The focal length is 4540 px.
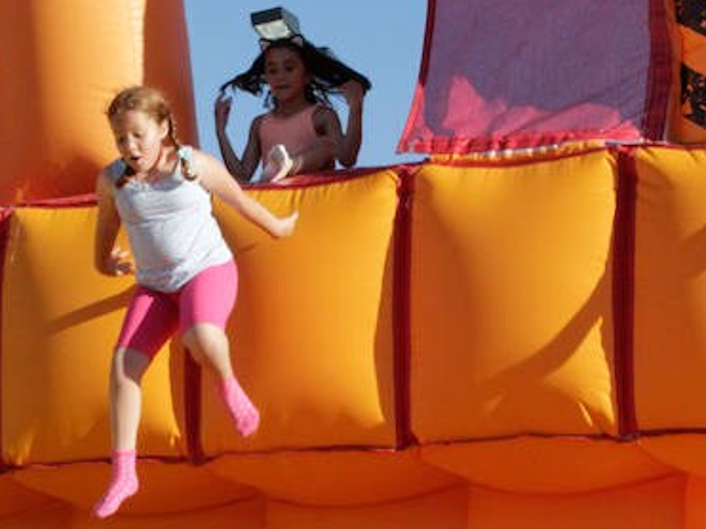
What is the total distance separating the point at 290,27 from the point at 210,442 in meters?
1.67

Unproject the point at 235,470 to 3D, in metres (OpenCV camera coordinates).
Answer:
(-0.25, 0.44, 9.58)

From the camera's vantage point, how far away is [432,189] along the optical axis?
31.0ft

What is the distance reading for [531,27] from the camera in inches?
391

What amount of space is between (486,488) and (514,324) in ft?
1.65

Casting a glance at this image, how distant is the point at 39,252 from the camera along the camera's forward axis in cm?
1006

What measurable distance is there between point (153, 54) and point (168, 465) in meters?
1.44

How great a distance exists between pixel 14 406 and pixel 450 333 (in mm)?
1237

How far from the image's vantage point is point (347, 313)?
940 cm

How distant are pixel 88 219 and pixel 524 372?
1441 mm

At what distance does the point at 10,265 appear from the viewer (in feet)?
33.2

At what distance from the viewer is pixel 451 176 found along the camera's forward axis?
9439 mm

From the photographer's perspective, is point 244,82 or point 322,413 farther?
point 244,82

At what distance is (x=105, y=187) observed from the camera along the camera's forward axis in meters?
9.61

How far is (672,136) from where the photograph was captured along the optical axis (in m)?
9.39

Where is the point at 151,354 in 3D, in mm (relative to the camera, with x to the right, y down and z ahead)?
(-423, 190, 9523)

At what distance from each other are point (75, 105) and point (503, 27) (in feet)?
3.79

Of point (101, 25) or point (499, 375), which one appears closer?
point (499, 375)

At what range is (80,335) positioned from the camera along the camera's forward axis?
9.86 metres

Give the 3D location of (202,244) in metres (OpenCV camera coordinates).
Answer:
(-0.31, -0.04, 9.35)
